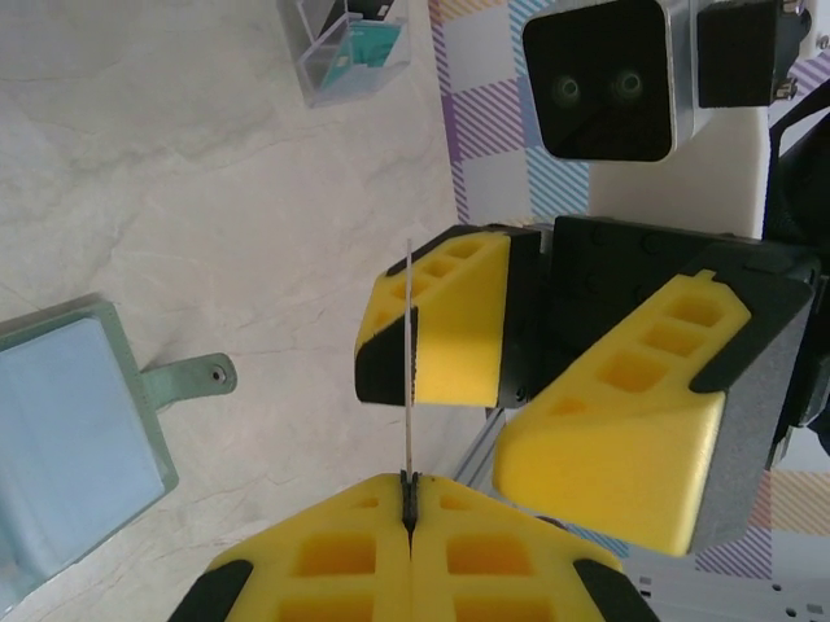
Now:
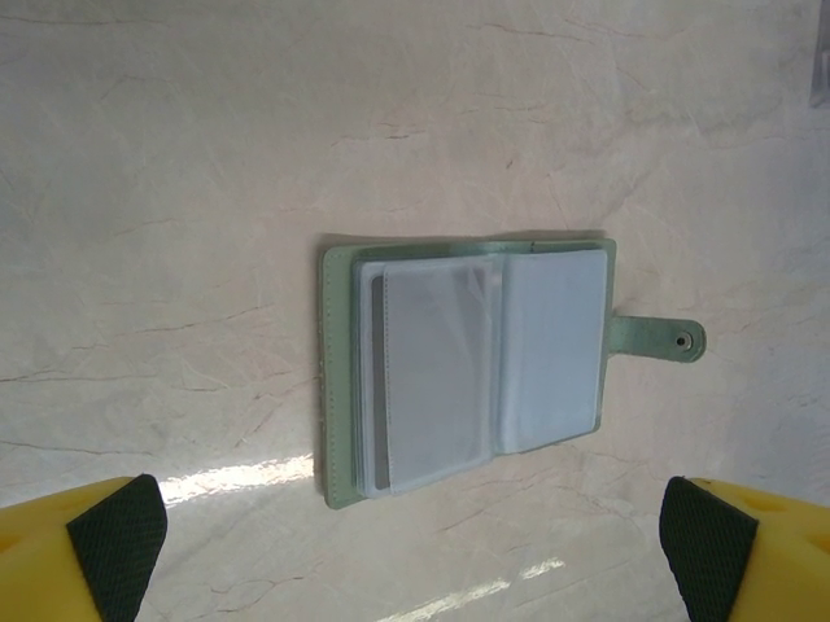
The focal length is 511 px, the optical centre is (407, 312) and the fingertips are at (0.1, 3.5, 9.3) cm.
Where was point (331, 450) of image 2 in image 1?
out of view
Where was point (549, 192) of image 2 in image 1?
out of view
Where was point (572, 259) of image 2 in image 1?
[45, 344]
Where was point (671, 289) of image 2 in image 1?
[218, 314]
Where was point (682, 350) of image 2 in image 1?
[221, 383]
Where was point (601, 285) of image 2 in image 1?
[102, 354]
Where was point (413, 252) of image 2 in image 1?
out of view
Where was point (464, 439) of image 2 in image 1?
out of view
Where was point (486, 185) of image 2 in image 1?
out of view
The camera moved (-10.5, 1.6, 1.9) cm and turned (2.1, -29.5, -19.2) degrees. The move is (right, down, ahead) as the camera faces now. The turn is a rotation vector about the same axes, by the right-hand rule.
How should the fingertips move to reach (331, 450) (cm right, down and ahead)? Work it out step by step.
In image 1: out of view, so can't triangulate
Estimated depth ~ 19.6 cm
Right of the camera = (x - centre x) * depth / focal length = (331 - 407) * 19.6 / 511 = -2.9 cm
Down from the camera = (y - centre y) * depth / focal length = (450 - 312) * 19.6 / 511 = 5.3 cm
Offset = (right, down, depth) - fingertips = (-2.9, 5.3, 19.6) - (0.1, 3.5, 9.3) = (-3.0, 1.8, 10.3) cm
Between the fingers? no
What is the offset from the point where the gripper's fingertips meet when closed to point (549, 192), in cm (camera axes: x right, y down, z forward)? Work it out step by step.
In image 1: out of view, so can't triangulate
Estimated depth ~ 23.8 cm
Right of the camera = (x - centre x) * depth / focal length = (549 - 407) * 23.8 / 511 = 6.6 cm
Down from the camera = (y - centre y) * depth / focal length = (192 - 312) * 23.8 / 511 = -5.6 cm
Offset = (right, down, depth) - fingertips = (6.6, -5.6, 23.8) - (0.1, 3.5, 9.3) = (6.5, -9.1, 14.5) cm
Between the fingers? no
